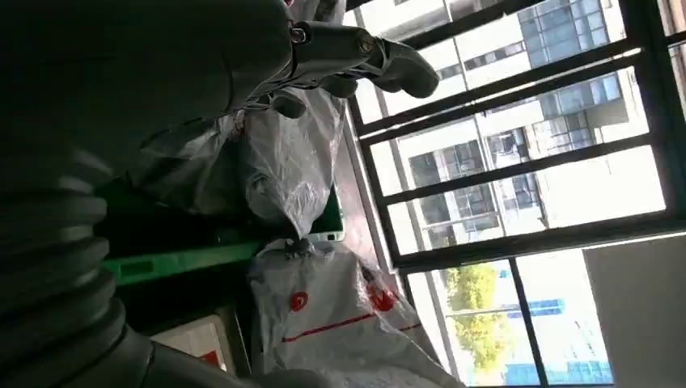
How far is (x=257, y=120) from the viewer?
23.4 centimetres
